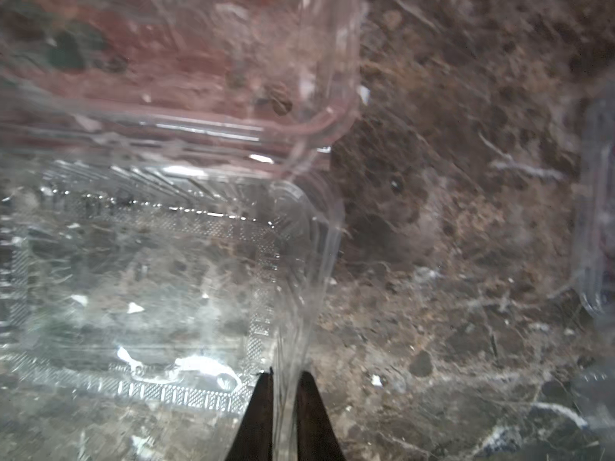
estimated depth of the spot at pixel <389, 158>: 6 inches
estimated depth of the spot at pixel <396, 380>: 7 inches
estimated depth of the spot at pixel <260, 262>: 6 inches
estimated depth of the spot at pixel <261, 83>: 5 inches
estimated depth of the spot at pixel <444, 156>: 6 inches
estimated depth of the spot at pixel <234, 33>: 5 inches
